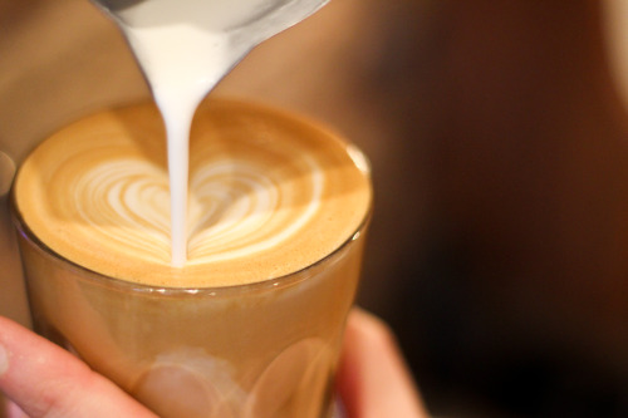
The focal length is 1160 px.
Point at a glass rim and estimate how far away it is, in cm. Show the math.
Location: (182, 289)
Endpoints: (19, 234), (358, 239)
Span in pixels = √((358 - 19)² + (239 - 234)²) = 339 px
Real span ≈ 7.8 cm
Depth = focal length · real span / span in pixels = 1160 · 7.8 / 339 = 26.7 cm
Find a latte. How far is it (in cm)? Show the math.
Location: (229, 271)
Endpoints: (13, 203), (352, 301)
Span in pixels = √((352 - 13)² + (301 - 203)²) = 353 px
Real span ≈ 8.4 cm
Depth = focal length · real span / span in pixels = 1160 · 8.4 / 353 = 27.6 cm
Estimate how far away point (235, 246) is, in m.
0.278
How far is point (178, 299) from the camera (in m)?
0.256
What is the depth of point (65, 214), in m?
0.280
